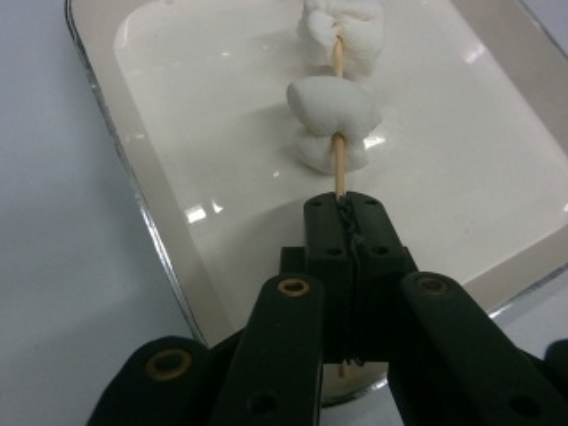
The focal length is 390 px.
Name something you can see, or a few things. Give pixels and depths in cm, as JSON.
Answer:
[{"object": "pale counter", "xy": [16, 220], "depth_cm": 10.9}, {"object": "shallow white tray", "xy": [540, 151], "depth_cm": 13.6}, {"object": "thin wooden skewer", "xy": [338, 158], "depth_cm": 9.7}]

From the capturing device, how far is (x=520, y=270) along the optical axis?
4.71 inches

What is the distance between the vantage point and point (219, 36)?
13.7 centimetres

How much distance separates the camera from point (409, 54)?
145 mm

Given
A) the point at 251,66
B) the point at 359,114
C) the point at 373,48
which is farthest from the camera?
the point at 251,66

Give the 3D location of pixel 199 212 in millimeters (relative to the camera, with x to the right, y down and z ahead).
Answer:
(-25, 0, 114)

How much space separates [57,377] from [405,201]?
0.356 ft

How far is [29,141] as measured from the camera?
118 millimetres

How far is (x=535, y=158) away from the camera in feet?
0.442

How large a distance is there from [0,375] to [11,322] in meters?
0.012

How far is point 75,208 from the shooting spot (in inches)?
4.42

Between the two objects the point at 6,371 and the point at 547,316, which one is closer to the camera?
the point at 6,371

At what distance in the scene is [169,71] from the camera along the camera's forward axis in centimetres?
13.0

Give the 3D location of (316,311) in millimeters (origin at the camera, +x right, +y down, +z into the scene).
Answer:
(5, 16, 61)

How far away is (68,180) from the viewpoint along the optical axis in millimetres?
115

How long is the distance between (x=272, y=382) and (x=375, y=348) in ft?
0.107

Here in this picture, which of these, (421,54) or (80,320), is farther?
(421,54)

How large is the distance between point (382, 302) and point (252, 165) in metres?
0.065
